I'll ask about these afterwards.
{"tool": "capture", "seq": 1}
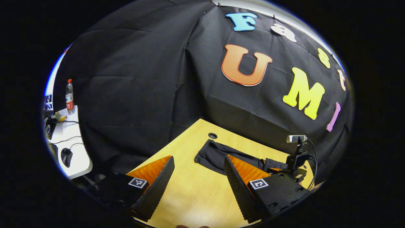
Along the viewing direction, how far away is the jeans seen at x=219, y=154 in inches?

Roughly 15.8 inches from the viewpoint.

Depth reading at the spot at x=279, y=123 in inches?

Its depth is about 20.4 inches.

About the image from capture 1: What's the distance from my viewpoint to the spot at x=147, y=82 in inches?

Roughly 21.7 inches from the viewpoint.

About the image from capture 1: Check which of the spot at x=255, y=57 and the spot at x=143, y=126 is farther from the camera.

The spot at x=143, y=126, by depth.

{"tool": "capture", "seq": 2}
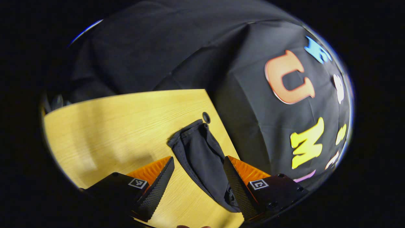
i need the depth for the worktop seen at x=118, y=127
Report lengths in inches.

It's about 5.7 inches away.

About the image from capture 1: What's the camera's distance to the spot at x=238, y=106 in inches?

About 23.2 inches from the camera.

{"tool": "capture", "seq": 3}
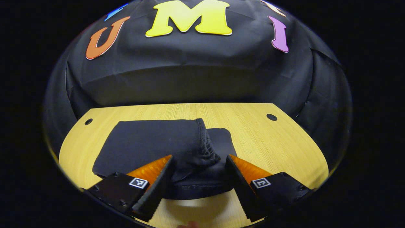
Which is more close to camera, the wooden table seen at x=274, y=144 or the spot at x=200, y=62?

The wooden table seen at x=274, y=144.

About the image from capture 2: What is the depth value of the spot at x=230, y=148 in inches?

About 19.7 inches from the camera.

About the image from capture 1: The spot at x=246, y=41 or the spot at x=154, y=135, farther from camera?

The more distant is the spot at x=154, y=135.

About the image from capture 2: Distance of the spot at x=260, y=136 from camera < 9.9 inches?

No.

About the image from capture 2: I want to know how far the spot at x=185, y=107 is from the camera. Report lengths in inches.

It's about 13.8 inches away.

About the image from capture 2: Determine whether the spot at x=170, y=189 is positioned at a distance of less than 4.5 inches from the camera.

No.

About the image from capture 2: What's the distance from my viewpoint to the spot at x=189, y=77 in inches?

Roughly 22.7 inches.

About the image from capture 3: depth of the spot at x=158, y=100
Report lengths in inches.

The spot at x=158, y=100 sits about 17.3 inches away.

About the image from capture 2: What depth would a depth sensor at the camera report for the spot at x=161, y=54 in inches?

Roughly 17.6 inches from the viewpoint.

